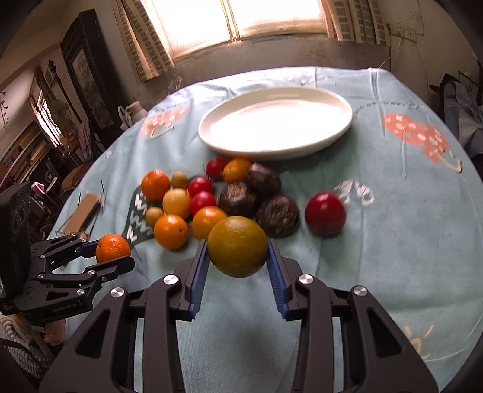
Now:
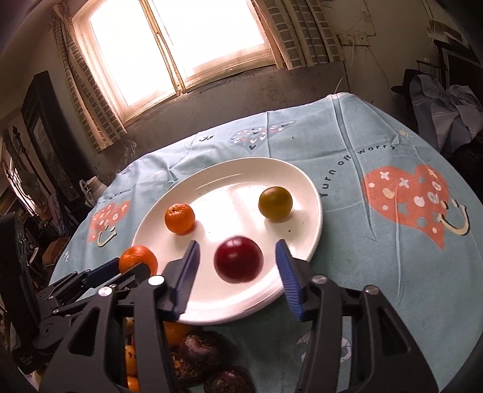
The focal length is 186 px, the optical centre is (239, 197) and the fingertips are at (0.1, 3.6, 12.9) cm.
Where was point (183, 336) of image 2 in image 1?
[247, 168]
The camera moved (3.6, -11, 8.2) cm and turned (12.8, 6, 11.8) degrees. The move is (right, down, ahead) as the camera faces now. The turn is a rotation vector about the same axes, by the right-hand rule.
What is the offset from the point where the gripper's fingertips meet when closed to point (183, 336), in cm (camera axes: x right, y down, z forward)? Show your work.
Same point in image 1: (247, 168)
Lens distortion: too large to triangulate
Depth by eye ≈ 12.7 cm
Right of the camera ≈ -5.0 cm
Down from the camera ≈ 12.5 cm
From the fingertips = (right, down, depth) − fingertips = (-5.0, 12.5, 12.7) − (0.1, 3.6, 12.9) = (-5.1, 8.9, -0.2) cm
If I closed now, would that point be between the fingertips? no
